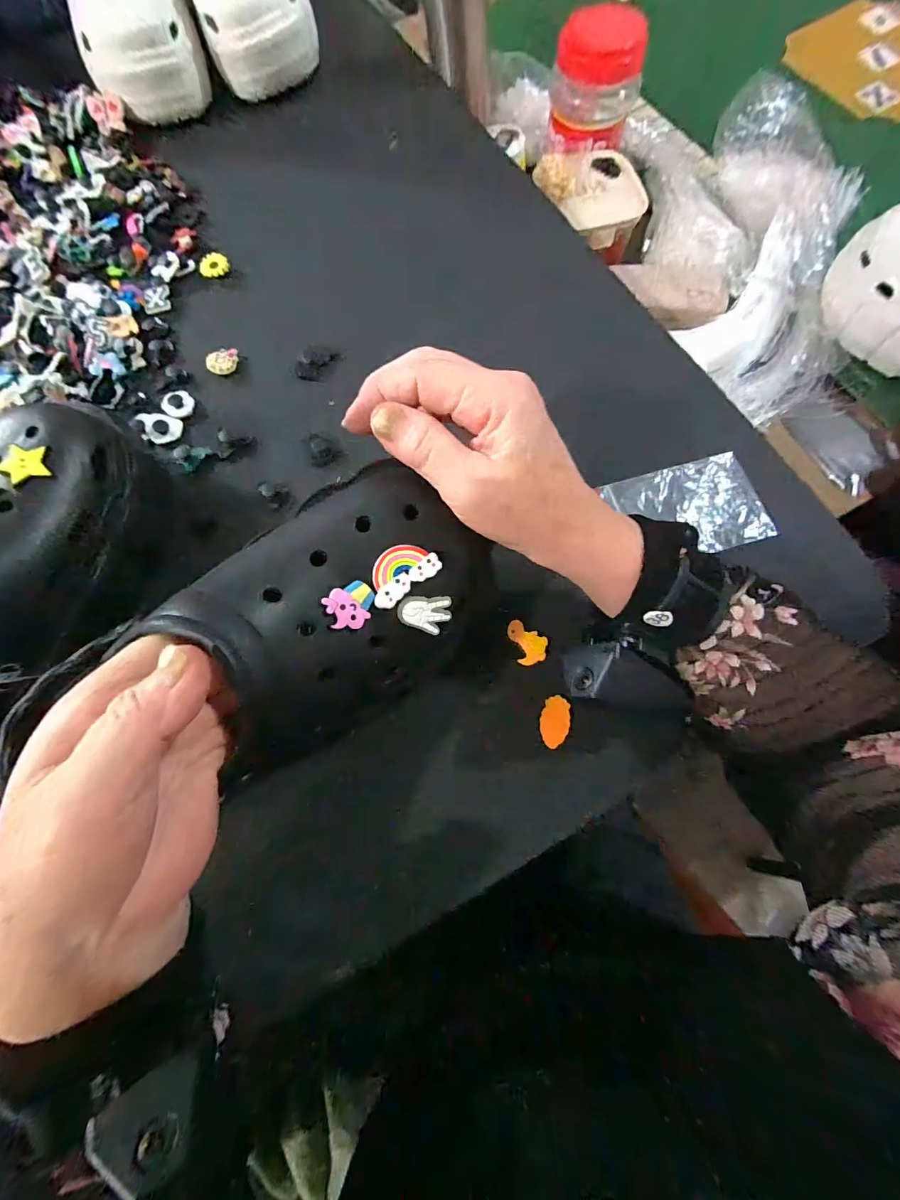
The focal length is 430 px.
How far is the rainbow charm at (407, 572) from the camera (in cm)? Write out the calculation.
Opposite edges: (373, 603), (437, 555)
Real span ≈ 3.8 cm
Span in the image = √((437 − 373)² + (603 − 555)²) = 80 px
Depth = focal length × real span / span in the image = 430 × 3.8 / 80 = 20.4 cm
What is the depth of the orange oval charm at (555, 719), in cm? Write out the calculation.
Opposite edges: (554, 695), (554, 750)
Real span ≈ 3.5 cm
Span in the image = 750 − 695 = 55 px
Depth = focal length × real span / span in the image = 430 × 3.5 / 55 = 27.4 cm
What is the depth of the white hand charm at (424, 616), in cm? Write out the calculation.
Opposite edges: (396, 615), (452, 615)
Real span ≈ 2.8 cm
Span in the image = 452 − 396 = 56 px
Depth = focal length × real span / span in the image = 430 × 2.8 / 56 = 21.5 cm
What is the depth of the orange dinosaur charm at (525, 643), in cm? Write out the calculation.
Opposite edges: (521, 621), (521, 665)
Real span ≈ 2.9 cm
Span in the image = 665 − 621 = 44 px
Depth = focal length × real span / span in the image = 430 × 2.9 / 44 = 28.3 cm
